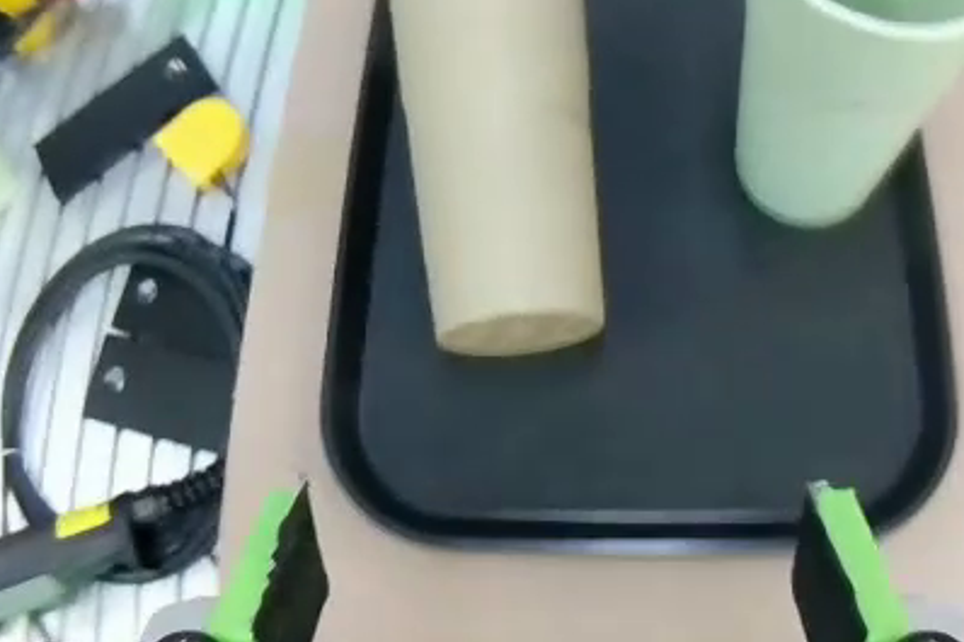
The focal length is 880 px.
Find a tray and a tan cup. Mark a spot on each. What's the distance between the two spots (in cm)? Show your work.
Tray: pixel (769, 359), depth ~ 35.6 cm
Tan cup: pixel (483, 8), depth ~ 33.5 cm
Offset across the image ~ 18.3 cm
Depth offset = 35.6 - 33.5 = 2.1 cm
Total distance = sqrt(offset across the image**2 + depth offset**2) = sqrt(18.3**2 + 2.1**2) = 18.4 cm
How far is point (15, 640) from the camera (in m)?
0.467
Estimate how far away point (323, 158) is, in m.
0.410
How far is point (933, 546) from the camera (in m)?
0.325
